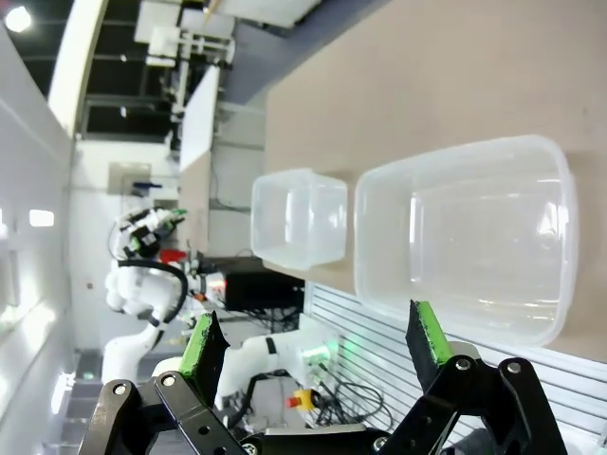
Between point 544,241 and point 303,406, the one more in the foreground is point 544,241.
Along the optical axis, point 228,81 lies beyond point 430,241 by 453.8 cm.
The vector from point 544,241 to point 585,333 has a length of 12.5 cm.
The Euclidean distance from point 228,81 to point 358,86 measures 504.7 cm.
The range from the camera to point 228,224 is 277.2 cm.
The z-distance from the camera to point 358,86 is 68.4 cm.
